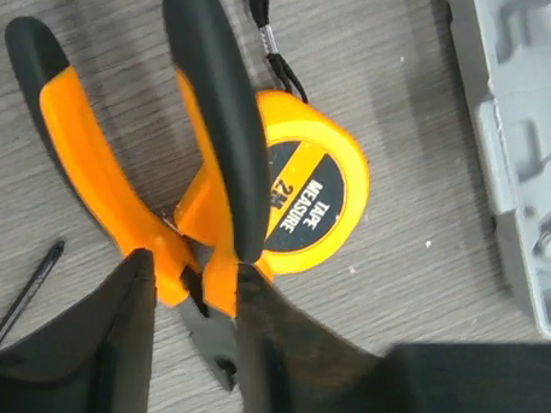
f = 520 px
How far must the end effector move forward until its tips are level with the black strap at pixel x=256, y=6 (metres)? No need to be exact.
0.08 m
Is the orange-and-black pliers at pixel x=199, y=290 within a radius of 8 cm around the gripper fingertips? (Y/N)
Y
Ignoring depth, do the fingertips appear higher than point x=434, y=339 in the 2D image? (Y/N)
Y
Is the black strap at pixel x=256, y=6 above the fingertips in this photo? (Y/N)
Y
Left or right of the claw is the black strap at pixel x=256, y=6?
right
